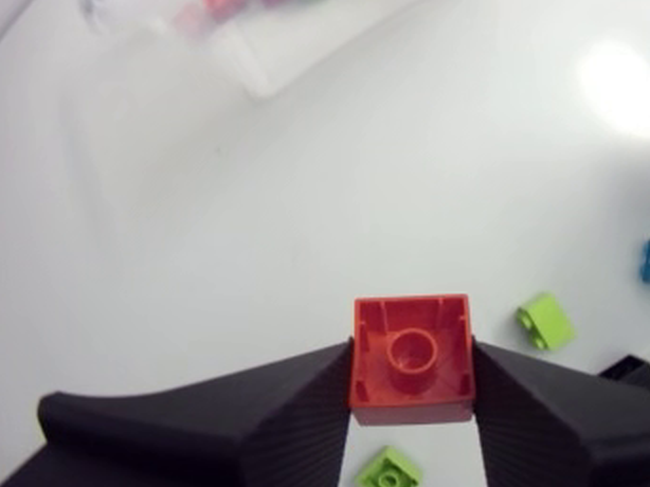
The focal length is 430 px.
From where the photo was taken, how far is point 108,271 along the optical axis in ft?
1.145

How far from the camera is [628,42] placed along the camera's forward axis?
0.241 m

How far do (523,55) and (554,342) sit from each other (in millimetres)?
202

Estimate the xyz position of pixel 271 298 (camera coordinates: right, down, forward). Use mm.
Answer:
(-38, 39, 302)

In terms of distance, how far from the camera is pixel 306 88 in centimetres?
30.8

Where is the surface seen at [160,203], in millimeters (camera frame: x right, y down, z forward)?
(-138, -32, 337)

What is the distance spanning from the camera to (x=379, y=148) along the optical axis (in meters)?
0.289

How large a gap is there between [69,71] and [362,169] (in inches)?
14.49

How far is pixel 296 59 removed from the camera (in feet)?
0.946

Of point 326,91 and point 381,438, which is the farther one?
point 326,91

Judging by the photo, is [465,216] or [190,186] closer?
[465,216]

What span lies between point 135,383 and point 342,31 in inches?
12.83

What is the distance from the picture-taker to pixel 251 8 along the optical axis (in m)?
0.209

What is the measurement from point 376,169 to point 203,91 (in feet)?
0.539

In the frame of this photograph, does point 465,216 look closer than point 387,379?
No

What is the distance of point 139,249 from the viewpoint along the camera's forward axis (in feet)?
1.115

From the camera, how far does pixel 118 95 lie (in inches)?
14.37

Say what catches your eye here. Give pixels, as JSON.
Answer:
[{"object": "red brick", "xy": [414, 357]}]
